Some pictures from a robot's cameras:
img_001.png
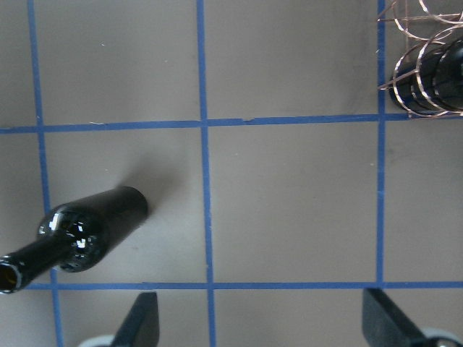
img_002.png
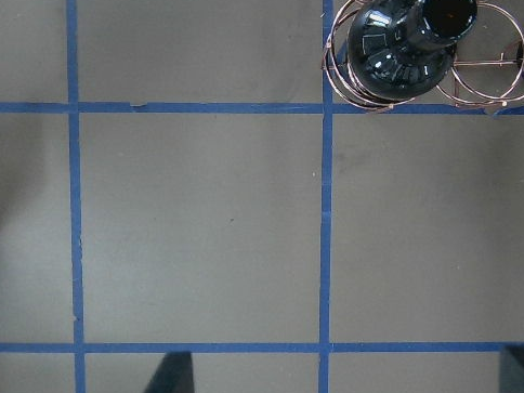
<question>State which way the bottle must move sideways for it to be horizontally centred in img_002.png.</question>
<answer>left</answer>
